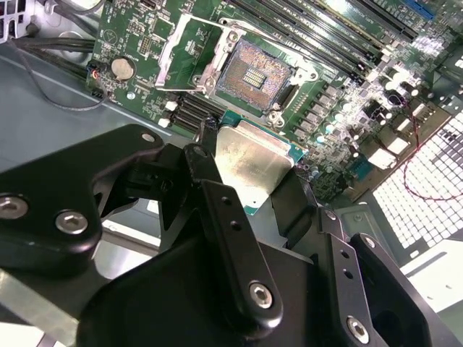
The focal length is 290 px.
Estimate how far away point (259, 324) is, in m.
0.06
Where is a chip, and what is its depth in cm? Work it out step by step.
Location: (255, 76)
Edge pixels: (228, 63), (281, 90)
Size in the image = √((281 − 228)² + (90 − 63)²) = 59 px
True size ≈ 5.6 cm
Depth = focal length × true size / size in the image = 290 × 5.6 / 59 = 27.5 cm
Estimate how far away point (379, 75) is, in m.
0.27
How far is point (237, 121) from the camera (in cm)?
15.0
